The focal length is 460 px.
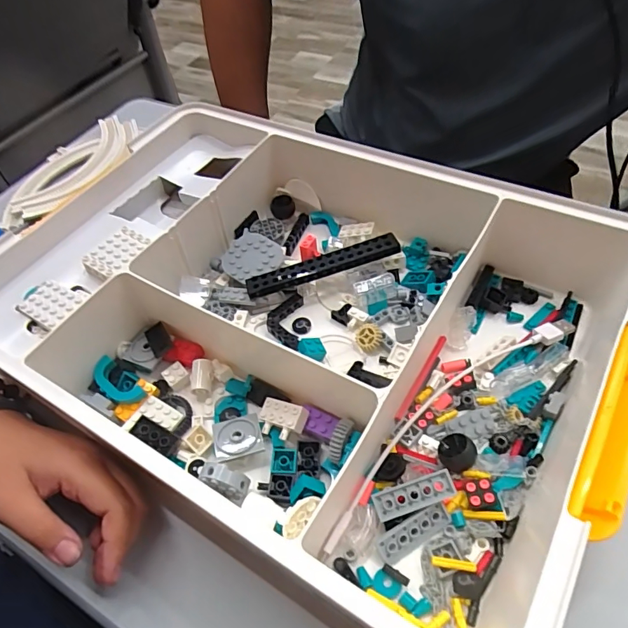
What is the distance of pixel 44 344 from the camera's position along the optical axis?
29.6cm

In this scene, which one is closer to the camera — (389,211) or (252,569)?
(252,569)

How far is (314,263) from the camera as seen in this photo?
0.374 m

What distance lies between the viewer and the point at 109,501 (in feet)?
0.820

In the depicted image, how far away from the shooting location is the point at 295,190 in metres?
0.444

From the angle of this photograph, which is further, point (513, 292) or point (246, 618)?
point (513, 292)

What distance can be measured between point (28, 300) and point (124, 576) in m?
0.199

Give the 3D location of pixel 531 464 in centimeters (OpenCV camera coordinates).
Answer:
(13.2, 9.2, 27.7)

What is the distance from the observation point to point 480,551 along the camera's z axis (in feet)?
0.826

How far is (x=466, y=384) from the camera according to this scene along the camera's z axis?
1.031 ft

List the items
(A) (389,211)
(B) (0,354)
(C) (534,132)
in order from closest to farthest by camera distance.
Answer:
(B) (0,354), (A) (389,211), (C) (534,132)

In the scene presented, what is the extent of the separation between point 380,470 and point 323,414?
0.052 meters

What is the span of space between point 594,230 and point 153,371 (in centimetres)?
33.6

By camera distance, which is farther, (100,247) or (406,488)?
(100,247)

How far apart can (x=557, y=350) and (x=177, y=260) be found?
0.293 meters

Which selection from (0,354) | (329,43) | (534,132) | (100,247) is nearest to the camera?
(0,354)

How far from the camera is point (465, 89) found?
0.605 metres

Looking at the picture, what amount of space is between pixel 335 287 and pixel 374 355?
0.235 ft

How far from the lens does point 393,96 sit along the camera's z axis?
2.138 feet

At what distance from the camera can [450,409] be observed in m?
0.309

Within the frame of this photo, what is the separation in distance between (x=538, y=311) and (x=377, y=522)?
0.679 ft

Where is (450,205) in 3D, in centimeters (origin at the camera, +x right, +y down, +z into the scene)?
(10.7, -8.4, 37.3)

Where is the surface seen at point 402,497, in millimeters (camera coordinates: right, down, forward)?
(51, 108, 262)
